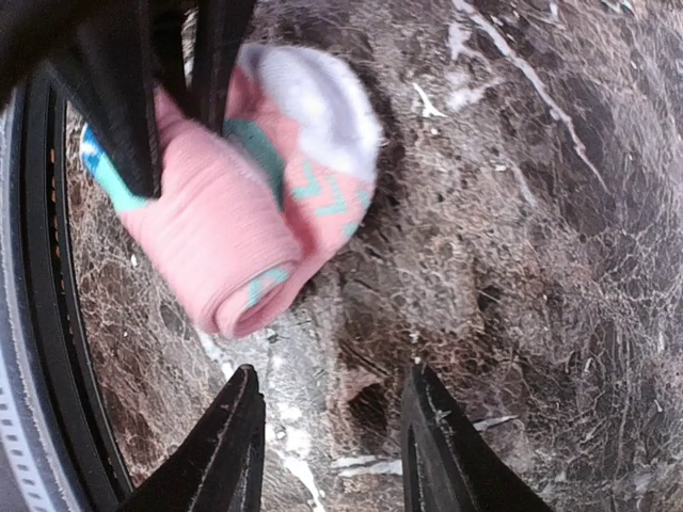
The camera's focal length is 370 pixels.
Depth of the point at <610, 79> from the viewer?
About 11.6 centimetres.

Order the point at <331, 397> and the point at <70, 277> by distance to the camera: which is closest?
the point at <331, 397>

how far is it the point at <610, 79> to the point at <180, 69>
~17.7 centimetres

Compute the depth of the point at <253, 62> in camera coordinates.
11.4 centimetres.

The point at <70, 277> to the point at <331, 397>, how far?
I get 14.1 centimetres.

